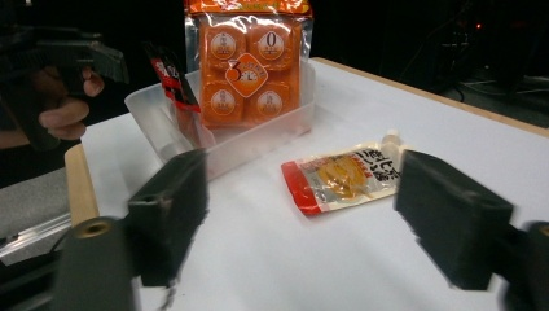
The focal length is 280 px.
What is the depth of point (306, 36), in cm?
39.4
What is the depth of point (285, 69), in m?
0.398
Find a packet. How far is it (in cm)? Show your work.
Position in the image: (249, 35)
Edges: (188, 64), (302, 64)
Apparent span = 302 - 188 = 114 px
Real span ~ 16.7 cm
Depth = focal length * real span / apparent span = 280 * 16.7 / 114 = 41.0 cm
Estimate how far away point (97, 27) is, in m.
1.008
